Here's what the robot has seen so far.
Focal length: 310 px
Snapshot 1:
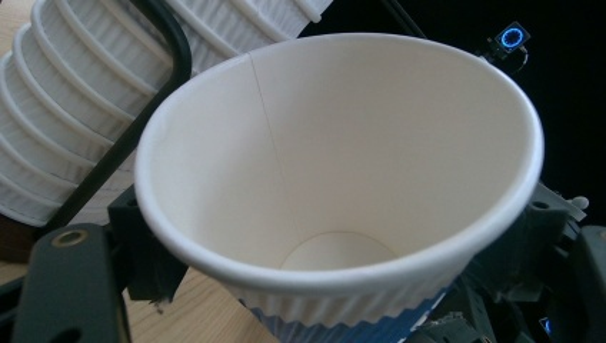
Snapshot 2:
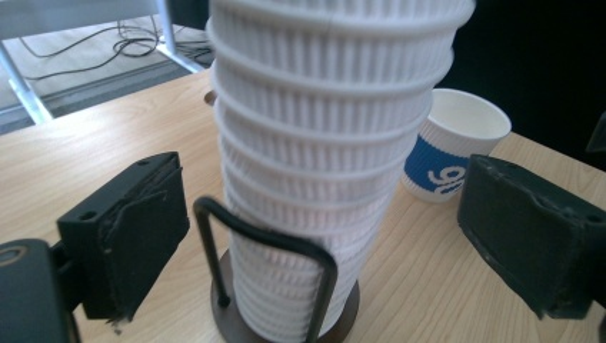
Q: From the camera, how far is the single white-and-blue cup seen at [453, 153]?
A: 26 centimetres
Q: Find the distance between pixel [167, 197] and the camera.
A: 8 centimetres
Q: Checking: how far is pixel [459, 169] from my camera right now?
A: 27 centimetres
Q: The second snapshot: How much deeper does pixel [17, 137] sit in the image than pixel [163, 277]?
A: 9 centimetres
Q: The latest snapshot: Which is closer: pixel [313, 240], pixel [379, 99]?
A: Pixel [379, 99]
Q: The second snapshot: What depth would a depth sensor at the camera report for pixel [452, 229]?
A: 29 centimetres
